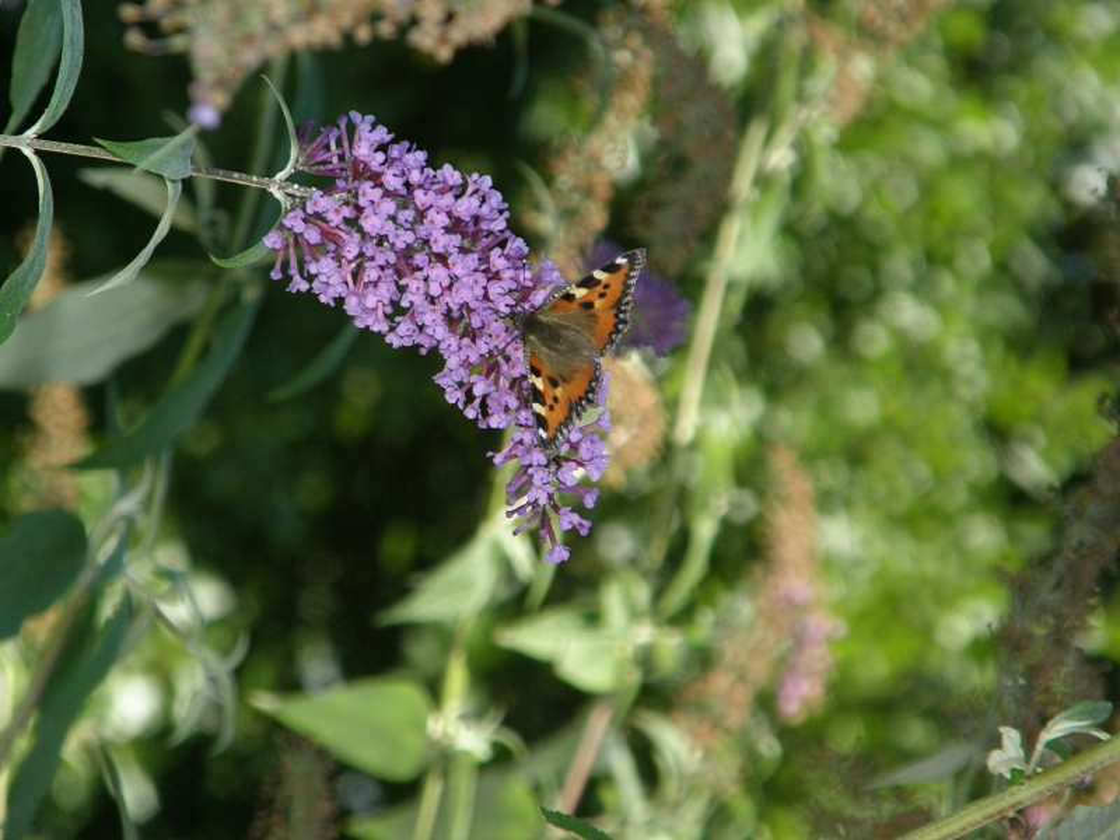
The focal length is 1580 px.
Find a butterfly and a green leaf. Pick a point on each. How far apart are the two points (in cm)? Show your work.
Butterfly: pixel (574, 343), depth ≈ 37.1 cm
Green leaf: pixel (364, 724), depth ≈ 46.1 cm
Offset across the image ≈ 12.2 cm
Depth offset = 46.1 - 37.1 = 9.0 cm
Total distance = √(offset across the image² + depth offset²) = √(12.2² + 9.0²) = 15.2 cm
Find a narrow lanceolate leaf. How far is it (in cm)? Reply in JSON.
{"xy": [179, 398], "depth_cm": 41.3}
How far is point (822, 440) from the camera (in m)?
0.571
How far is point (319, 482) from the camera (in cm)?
61.1
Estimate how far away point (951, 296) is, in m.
0.577
